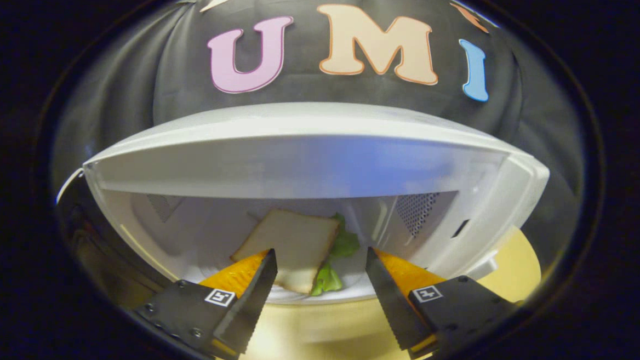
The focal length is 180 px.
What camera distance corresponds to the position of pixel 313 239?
0.20 m

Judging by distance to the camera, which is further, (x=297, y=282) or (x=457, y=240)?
(x=297, y=282)

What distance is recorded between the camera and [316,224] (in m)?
0.22

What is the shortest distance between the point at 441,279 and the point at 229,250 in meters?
0.26

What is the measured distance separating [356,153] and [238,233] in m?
0.25

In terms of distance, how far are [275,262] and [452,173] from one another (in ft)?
0.49

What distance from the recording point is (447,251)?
11.9 centimetres

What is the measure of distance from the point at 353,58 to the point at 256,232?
0.49 metres

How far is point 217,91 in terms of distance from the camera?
39.5cm

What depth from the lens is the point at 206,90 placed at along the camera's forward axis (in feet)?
1.26

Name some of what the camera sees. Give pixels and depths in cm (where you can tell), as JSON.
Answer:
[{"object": "white microwave", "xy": [307, 142], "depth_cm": 6.4}, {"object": "door", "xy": [93, 241]}]

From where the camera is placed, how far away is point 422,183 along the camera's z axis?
8.0 centimetres

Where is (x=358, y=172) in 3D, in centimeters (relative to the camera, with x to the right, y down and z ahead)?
(1.6, -0.3, 7.3)

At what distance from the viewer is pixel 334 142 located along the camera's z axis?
0.06m

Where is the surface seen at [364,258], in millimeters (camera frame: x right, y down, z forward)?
(61, 122, 212)

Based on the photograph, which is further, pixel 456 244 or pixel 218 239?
pixel 218 239

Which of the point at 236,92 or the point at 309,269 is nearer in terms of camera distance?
the point at 309,269

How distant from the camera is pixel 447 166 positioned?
75 mm
